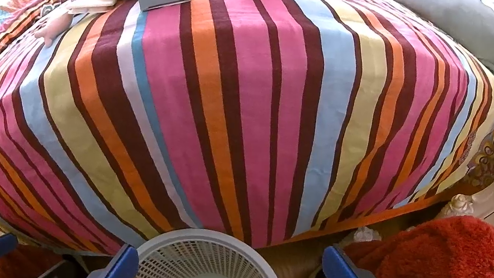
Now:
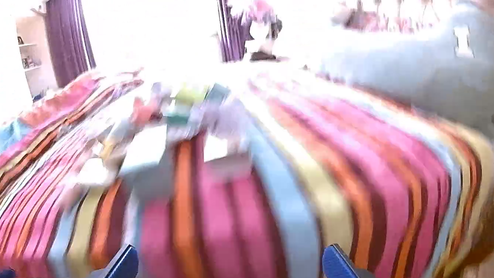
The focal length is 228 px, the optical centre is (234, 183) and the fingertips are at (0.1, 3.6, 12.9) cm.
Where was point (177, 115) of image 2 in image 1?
out of view
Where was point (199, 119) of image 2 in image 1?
out of view
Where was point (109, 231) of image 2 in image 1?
[100, 37]
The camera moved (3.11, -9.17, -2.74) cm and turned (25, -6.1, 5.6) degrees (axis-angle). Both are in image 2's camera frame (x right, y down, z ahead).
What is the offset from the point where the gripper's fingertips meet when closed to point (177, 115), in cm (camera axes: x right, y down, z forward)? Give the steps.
Same point in image 1: out of view, so can't triangulate
Depth ~ 33.0 cm
Right of the camera ~ -8.7 cm
Down from the camera ~ -10.5 cm
Offset = (right, down, depth) - fingertips = (-8.7, -10.5, 33.0) - (0.1, 3.6, 12.9) = (-8.8, -14.1, 20.1) cm
Would closing now pinch that exact spot? no
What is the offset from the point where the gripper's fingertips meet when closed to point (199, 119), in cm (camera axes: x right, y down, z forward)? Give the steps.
Same point in image 1: out of view, so can't triangulate
Depth ~ 35.0 cm
Right of the camera ~ -5.6 cm
Down from the camera ~ -10.3 cm
Offset = (right, down, depth) - fingertips = (-5.6, -10.3, 35.0) - (0.1, 3.6, 12.9) = (-5.7, -13.9, 22.1) cm
Would closing now pinch that exact spot? no
